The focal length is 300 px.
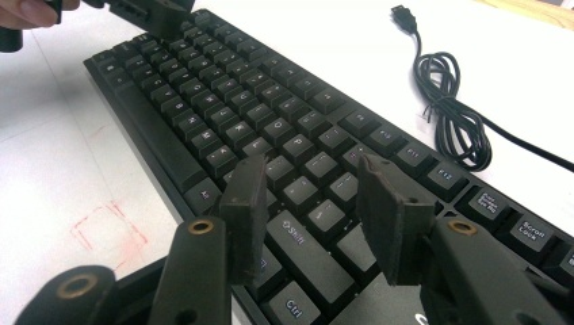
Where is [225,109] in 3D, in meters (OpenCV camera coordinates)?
(-0.040, -0.035, 0.193)

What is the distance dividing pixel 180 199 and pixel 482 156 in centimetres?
16.5

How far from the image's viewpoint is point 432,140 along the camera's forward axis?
19.4 cm

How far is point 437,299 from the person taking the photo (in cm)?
6.7

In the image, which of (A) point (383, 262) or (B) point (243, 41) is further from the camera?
(B) point (243, 41)

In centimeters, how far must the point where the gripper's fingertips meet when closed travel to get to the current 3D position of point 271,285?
4.9

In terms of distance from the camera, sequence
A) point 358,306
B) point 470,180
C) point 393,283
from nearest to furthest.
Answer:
point 393,283, point 358,306, point 470,180

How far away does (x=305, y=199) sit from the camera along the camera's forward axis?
14.5cm

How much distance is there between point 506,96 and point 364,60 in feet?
0.362

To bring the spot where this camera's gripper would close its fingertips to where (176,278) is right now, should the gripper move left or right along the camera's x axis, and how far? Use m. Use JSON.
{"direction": "left", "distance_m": 0.029}

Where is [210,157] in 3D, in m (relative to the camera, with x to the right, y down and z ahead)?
(-0.043, -0.002, 0.168)

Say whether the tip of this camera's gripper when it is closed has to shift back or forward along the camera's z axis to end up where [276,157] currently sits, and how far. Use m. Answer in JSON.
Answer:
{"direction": "forward", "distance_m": 0.055}

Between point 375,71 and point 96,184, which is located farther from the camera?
point 375,71

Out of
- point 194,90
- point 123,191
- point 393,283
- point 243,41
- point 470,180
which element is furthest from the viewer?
point 243,41

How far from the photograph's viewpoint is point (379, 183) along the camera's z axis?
82mm

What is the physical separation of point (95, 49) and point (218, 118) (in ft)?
0.674

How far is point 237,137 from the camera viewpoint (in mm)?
175

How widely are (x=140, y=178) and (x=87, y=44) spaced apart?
0.210 m

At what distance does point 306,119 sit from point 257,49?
9.1 cm

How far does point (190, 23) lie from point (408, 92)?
0.673 feet

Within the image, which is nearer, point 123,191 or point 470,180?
point 470,180

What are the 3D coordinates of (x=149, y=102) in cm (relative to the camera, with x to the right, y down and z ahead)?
(-10.0, -4.4, 21.4)

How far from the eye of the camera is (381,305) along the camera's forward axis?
0.385ft

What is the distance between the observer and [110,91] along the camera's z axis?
0.739 ft

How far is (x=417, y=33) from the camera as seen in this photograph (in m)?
0.269

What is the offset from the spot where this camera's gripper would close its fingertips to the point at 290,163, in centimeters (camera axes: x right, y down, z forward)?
(-0.7, -0.6, 4.8)

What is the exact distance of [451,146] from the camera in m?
0.182
